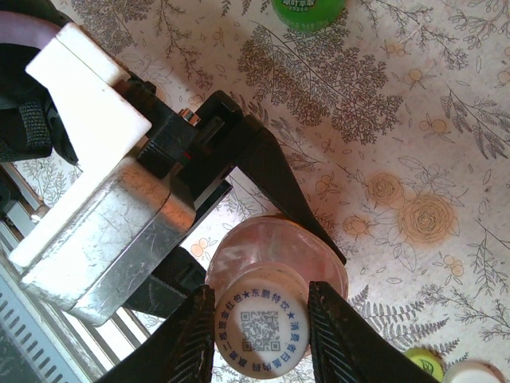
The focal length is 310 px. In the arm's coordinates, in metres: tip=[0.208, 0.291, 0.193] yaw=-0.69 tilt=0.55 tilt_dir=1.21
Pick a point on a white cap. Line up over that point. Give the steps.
White cap: pixel (260, 323)
Going straight down, the gripper lands at: (262, 298)
Offset right in the picture: about 0.001 m
Offset up in the picture: about -0.006 m
Picture right, in the arm's axes = (cos(yaw), sin(yaw)) = (cos(-0.69), sin(-0.69)) = (0.771, -0.637)
Picture up, in the arm's axes = (-sin(yaw), cos(yaw)) = (0.637, 0.771)
Move = offset right * picture right + offset up * picture up = 0.001 * (0.771, -0.637) + (-0.006) * (0.637, 0.771) = (-0.003, -0.005) m
Goal = tip + move = (0.208, 0.291) + (-0.003, -0.005) = (0.205, 0.286) m
Length of the move = sqrt((-0.003)^2 + (-0.005)^2) = 0.006 m
Lined up to begin with (within 0.02 m)? 0.006 < 0.02, so yes
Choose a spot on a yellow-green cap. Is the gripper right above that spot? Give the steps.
Yellow-green cap: pixel (422, 357)
Going straight down, the gripper lands at: (262, 298)
Offset right in the picture: about 0.095 m
Offset up in the picture: about -0.094 m
Picture right, in the arm's axes = (cos(yaw), sin(yaw)) = (cos(-0.69), sin(-0.69)) = (0.771, -0.637)
Picture up, in the arm's axes = (-sin(yaw), cos(yaw)) = (0.637, 0.771)
Move = offset right * picture right + offset up * picture up = 0.095 * (0.771, -0.637) + (-0.094) * (0.637, 0.771) = (0.013, -0.133) m
Goal = tip + move = (0.208, 0.291) + (0.013, -0.133) = (0.221, 0.158) m
Length of the move = sqrt(0.013^2 + (-0.133)^2) = 0.134 m
Lined up (within 0.02 m)? 0.134 >= 0.02, so no
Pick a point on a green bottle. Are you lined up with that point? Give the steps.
Green bottle: pixel (304, 15)
Going straight down, the gripper lands at: (262, 298)
Offset right in the picture: about 0.010 m
Offset up in the picture: about 0.183 m
Picture right, in the arm's axes = (cos(yaw), sin(yaw)) = (cos(-0.69), sin(-0.69)) = (0.771, -0.637)
Picture up, in the arm's axes = (-sin(yaw), cos(yaw)) = (0.637, 0.771)
Move = offset right * picture right + offset up * picture up = 0.010 * (0.771, -0.637) + 0.183 * (0.637, 0.771) = (0.124, 0.135) m
Goal = tip + move = (0.208, 0.291) + (0.124, 0.135) = (0.332, 0.426) m
Length of the move = sqrt(0.124^2 + 0.135^2) = 0.183 m
Lined up (within 0.02 m)? 0.183 >= 0.02, so no
